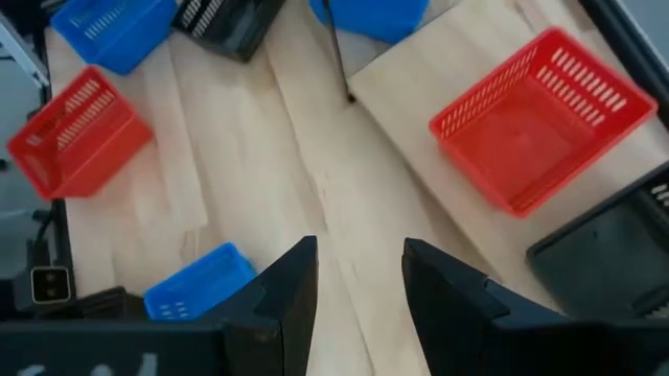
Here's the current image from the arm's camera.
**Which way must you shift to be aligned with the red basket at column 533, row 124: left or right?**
Hmm, right.

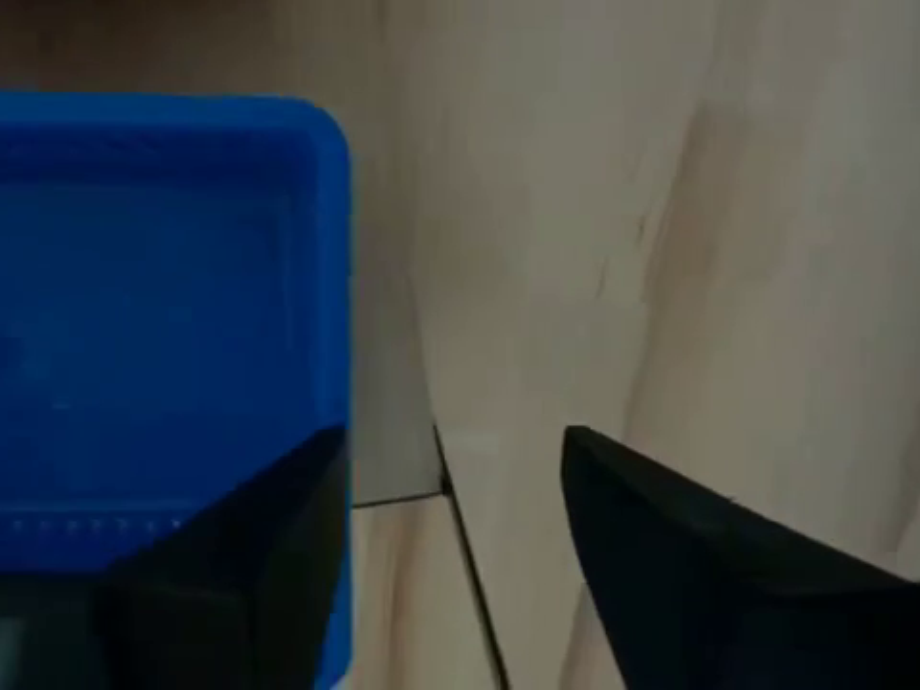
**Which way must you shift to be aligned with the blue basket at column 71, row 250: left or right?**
Hmm, left.

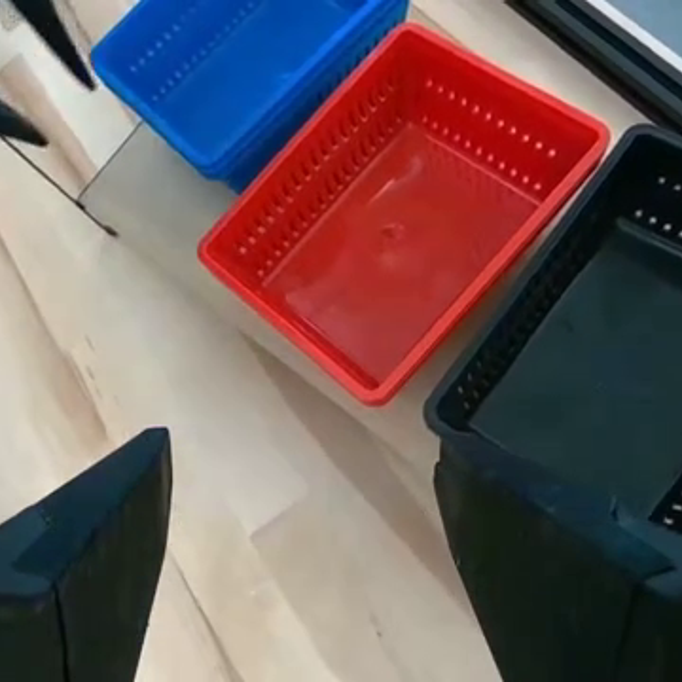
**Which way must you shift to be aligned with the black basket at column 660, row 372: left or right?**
Hmm, right.

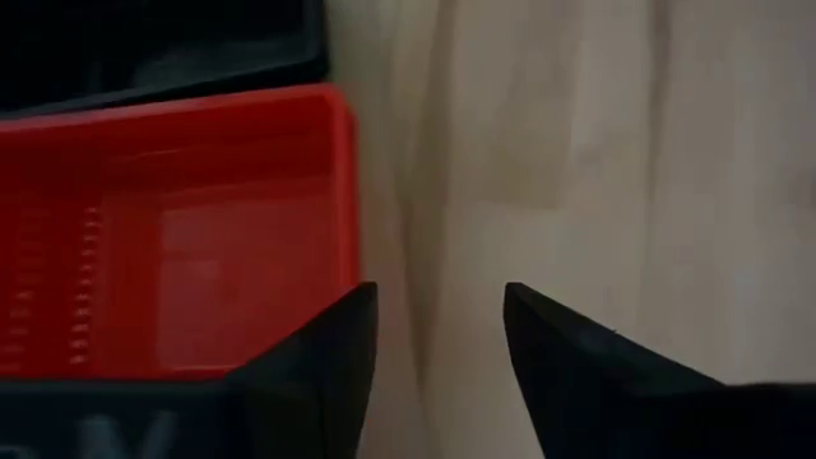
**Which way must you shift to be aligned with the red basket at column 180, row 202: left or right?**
Hmm, left.

